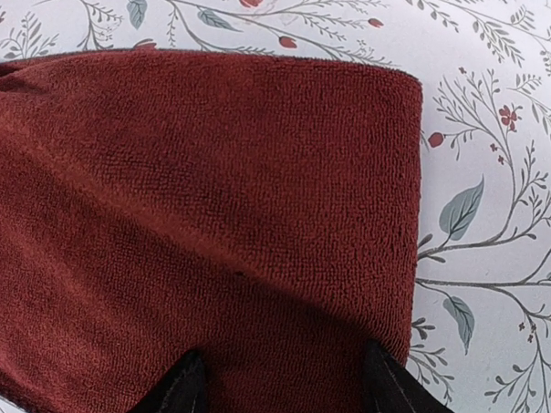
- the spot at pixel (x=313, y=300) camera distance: 9.0 cm
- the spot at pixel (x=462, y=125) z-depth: 11.6 cm
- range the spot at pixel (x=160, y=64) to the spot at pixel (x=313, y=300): 9.3 cm
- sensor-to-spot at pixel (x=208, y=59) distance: 9.7 cm
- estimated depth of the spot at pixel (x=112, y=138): 9.1 cm
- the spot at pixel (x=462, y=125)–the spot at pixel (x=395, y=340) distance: 9.4 cm
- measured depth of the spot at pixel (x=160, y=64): 9.5 cm
